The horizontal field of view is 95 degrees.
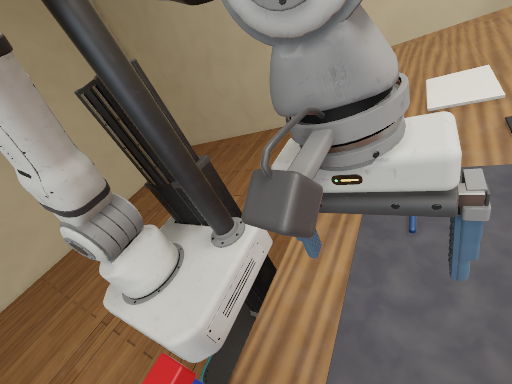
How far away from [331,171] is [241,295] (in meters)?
0.410

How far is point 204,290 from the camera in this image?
1.482 feet

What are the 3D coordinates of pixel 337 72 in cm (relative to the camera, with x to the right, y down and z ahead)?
(3.7, -5.4, 10.6)

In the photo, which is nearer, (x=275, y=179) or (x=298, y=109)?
(x=275, y=179)

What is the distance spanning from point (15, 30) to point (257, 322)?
158.38 inches

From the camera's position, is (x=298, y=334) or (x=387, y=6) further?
(x=387, y=6)

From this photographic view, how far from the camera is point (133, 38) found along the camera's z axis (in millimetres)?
3381

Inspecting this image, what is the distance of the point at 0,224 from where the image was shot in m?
2.501

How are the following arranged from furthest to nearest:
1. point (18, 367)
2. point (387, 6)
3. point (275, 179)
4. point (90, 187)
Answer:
point (387, 6), point (18, 367), point (90, 187), point (275, 179)

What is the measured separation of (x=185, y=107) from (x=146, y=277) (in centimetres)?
381.9

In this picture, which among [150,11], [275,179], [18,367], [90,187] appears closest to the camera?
[275,179]

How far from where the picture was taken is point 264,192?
9.0 centimetres

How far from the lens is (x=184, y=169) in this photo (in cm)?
43.4

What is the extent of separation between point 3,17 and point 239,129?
2876 millimetres

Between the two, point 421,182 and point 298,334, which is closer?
point 421,182

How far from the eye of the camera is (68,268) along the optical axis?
2.630 meters

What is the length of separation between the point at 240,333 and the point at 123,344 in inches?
40.81

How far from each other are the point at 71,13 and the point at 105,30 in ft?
0.124

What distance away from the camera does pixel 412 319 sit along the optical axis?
357 millimetres

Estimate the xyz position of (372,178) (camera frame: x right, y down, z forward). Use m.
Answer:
(0.070, -0.008, 0.142)

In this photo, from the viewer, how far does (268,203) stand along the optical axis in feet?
0.289

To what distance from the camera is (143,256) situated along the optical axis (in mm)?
494

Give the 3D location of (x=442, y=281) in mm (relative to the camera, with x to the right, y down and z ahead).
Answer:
(303, 145, 380)
